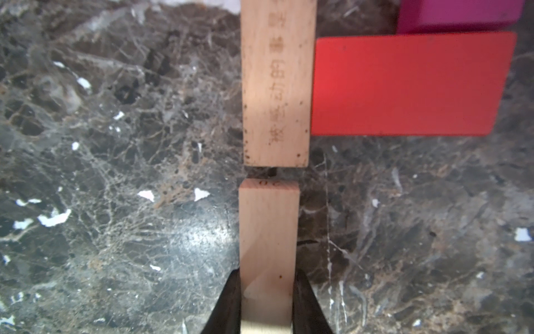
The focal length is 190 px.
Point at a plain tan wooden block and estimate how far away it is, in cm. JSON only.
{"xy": [267, 198], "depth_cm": 7.6}
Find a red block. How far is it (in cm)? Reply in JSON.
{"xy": [399, 85], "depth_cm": 6.2}
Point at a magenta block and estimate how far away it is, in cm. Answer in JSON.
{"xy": [425, 15], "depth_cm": 5.8}
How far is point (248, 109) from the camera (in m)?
0.069
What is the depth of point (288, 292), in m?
0.084
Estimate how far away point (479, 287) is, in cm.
9.2
